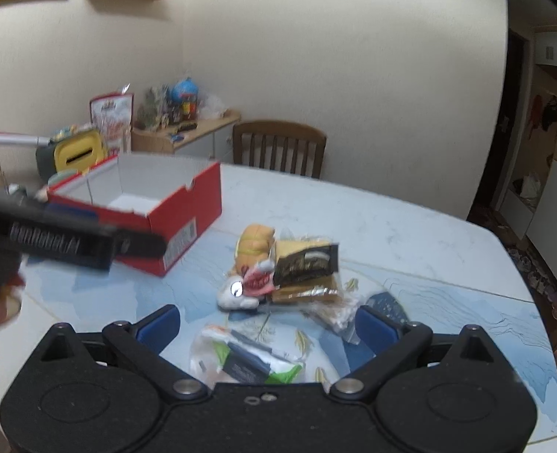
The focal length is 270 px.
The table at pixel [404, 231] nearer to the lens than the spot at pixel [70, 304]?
no
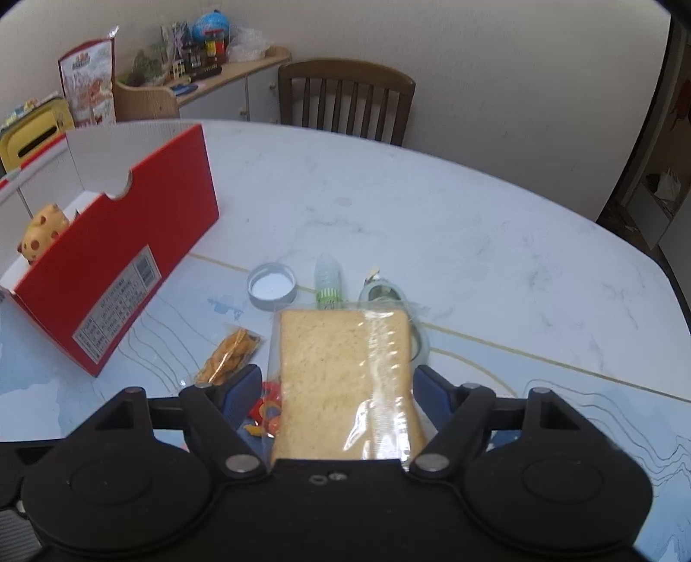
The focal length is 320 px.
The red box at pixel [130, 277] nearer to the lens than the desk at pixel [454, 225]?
yes
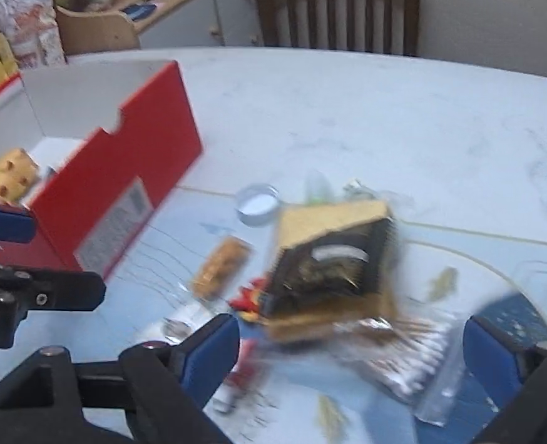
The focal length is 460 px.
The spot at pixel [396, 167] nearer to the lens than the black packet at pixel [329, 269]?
no
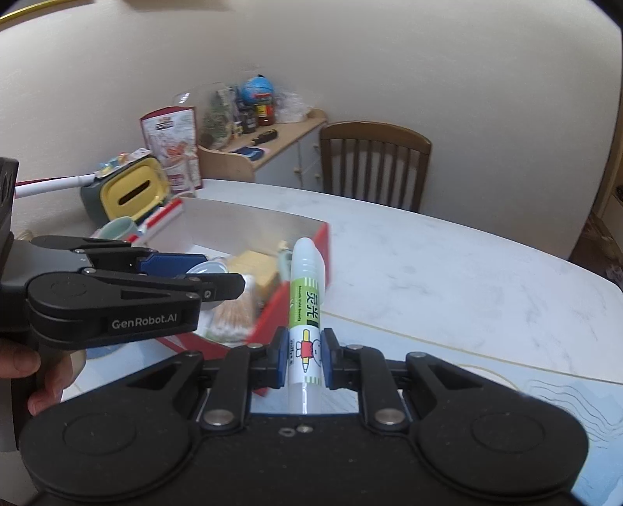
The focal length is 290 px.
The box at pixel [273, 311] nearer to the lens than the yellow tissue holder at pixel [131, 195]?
yes
